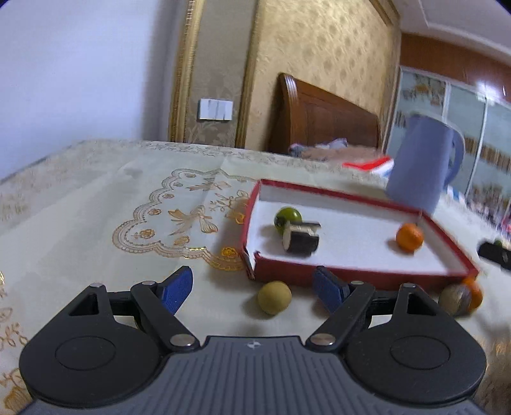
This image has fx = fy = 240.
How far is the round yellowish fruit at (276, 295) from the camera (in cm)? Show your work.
True size ≈ 2.7 cm
Edge pixels: (259, 305), (289, 289)
Size in pixels = √((289 - 259)² + (305 - 289)²) = 34 px
Depth = focal length · true size / size in pixels = 240 · 2.7 / 34 = 19.1 cm
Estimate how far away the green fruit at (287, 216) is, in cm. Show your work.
True size ≈ 3.3 cm
Edge pixels: (275, 225), (297, 210)
Size in pixels = √((297 - 275)² + (225 - 210)²) = 27 px
Depth = focal length · true size / size in pixels = 240 · 3.3 / 27 = 29.3 cm
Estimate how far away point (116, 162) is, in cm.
46.0
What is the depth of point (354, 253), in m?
0.28
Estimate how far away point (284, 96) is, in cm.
120.4
